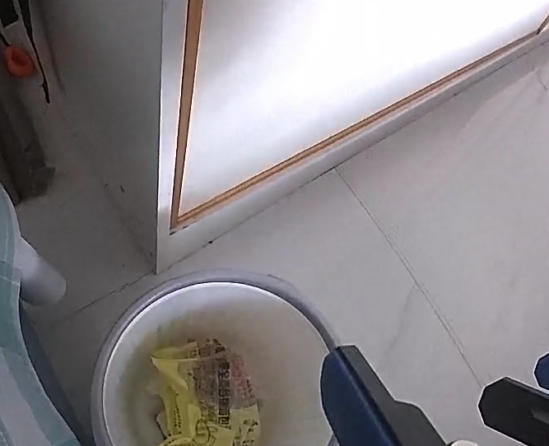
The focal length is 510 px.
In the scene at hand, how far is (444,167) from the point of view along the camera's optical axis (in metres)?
0.767

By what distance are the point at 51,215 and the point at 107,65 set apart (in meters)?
0.320

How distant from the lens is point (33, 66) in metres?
0.657

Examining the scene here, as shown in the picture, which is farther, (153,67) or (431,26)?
(431,26)

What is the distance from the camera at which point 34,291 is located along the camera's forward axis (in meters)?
0.393

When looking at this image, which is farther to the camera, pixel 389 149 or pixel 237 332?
pixel 389 149

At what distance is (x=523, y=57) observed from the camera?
37.16 inches

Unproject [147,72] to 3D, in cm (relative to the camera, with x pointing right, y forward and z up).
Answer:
(-7.2, 28.1, 8.9)

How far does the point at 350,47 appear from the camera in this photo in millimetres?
399

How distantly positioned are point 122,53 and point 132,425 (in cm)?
31.9

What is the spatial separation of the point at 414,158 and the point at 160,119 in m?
0.535

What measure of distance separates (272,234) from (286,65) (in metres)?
0.323

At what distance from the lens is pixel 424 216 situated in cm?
72.2

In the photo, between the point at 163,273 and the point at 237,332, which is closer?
the point at 237,332

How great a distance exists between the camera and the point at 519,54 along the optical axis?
899mm

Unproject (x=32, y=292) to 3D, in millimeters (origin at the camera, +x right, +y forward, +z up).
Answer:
(-202, 391, -60)

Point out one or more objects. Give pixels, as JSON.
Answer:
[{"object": "white round trash bin", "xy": [123, 403]}]

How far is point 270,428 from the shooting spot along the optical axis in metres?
0.488
